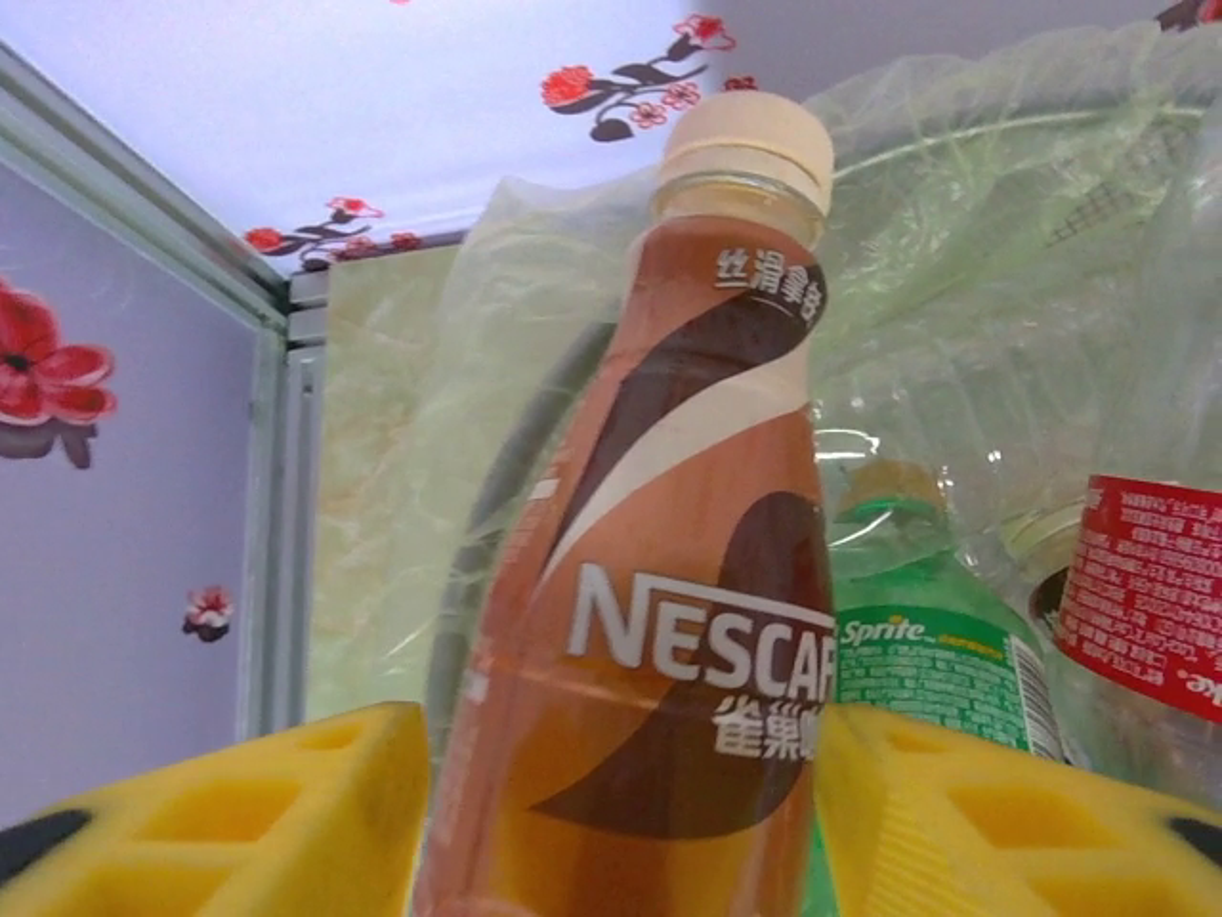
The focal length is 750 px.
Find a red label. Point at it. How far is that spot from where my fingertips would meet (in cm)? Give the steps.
Where the fingertips would meet: at (619, 692), depth ≈ 9.5 cm
Red label: at (1146, 593), depth ≈ 11.3 cm
Ahead = object depth − fingertip depth = 11.3 − 9.5 = 1.8 cm
Right of the fingertips ≈ 8.0 cm
Down from the fingertips ≈ -0.9 cm
Straight-line distance = √(ahead² + right² + down²) = √(1.8² + 8.0² + (-0.9)²) = 8.2 cm
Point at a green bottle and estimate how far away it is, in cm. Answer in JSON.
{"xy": [936, 660], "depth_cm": 14.8}
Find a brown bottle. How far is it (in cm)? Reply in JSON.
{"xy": [659, 631], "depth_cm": 9.0}
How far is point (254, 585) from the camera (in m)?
0.497
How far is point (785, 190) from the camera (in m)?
0.126
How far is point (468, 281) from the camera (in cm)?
16.0
